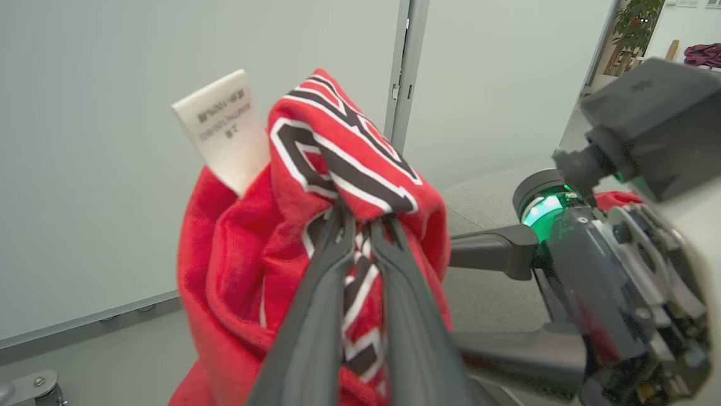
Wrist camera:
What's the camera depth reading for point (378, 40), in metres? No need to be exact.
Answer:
Around 0.65 meters
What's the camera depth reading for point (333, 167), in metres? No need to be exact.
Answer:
Around 0.09 meters
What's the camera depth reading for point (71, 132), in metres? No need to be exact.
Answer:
Around 0.42 meters
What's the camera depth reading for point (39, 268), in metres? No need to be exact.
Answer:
Around 0.48 meters
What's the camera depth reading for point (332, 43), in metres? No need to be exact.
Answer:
Around 0.59 meters
